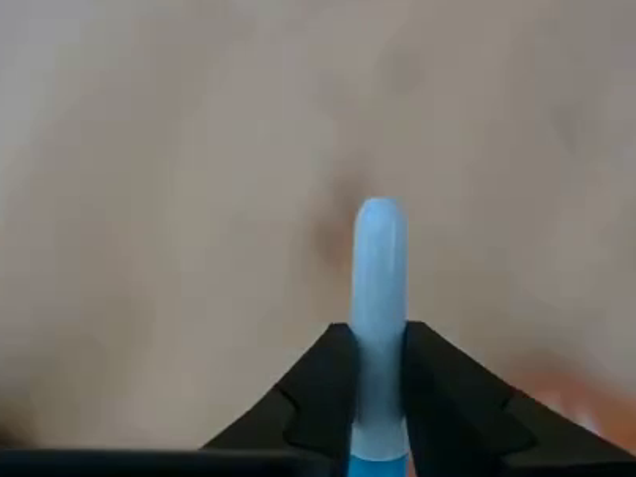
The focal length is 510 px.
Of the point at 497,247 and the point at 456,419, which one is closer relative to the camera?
the point at 456,419

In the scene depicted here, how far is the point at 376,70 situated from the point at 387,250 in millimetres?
172

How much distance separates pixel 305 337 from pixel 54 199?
14.4 cm

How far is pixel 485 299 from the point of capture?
0.26 metres

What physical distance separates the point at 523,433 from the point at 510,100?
8.75 inches

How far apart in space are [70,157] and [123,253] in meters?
0.05

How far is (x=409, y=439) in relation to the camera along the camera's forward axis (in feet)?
0.30

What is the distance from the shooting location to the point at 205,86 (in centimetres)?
24.9

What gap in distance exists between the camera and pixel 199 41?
0.25 meters

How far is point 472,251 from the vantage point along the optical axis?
0.847 feet

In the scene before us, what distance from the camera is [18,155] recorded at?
0.25 meters

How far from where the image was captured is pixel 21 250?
25.6 cm

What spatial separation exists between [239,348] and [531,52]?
0.671 feet

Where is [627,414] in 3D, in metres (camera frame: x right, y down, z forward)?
(0.162, 0.092, 0.263)

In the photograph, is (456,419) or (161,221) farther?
(161,221)

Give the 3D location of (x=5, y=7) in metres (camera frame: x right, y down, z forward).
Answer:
(-0.149, -0.110, 0.244)

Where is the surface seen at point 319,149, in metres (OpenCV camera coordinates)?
(0.001, -0.043, 0.253)

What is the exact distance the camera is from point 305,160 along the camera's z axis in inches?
9.96

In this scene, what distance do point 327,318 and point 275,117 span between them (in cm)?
10.3

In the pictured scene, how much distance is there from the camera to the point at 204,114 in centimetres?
25.0
